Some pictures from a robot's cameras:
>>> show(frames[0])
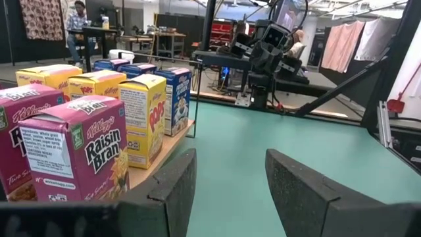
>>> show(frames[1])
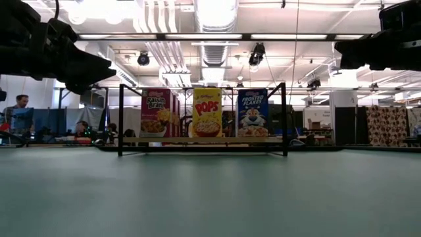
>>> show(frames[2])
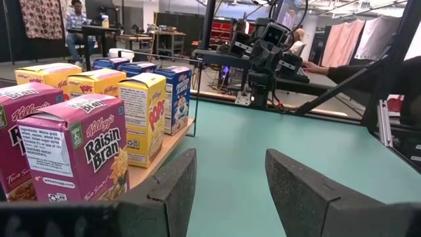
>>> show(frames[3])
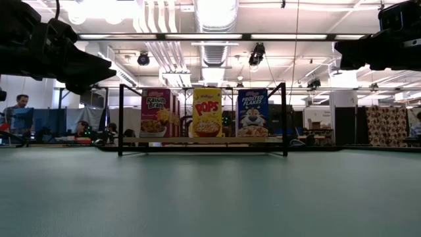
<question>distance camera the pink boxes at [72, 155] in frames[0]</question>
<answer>15.6 centimeters from the camera.</answer>
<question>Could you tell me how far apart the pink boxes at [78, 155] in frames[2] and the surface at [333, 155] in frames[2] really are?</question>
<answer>They're about 51.5 centimeters apart.</answer>
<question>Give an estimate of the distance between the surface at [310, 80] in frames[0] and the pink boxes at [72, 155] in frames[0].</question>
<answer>Close to 122.0 centimeters.</answer>
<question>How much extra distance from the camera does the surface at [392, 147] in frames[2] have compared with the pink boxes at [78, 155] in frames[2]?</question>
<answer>Close to 41.9 centimeters.</answer>
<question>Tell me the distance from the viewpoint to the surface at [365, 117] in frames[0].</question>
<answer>Estimated at 69.7 centimeters.</answer>
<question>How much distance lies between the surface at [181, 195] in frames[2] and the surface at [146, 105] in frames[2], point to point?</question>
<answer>It comes to 21.3 centimeters.</answer>
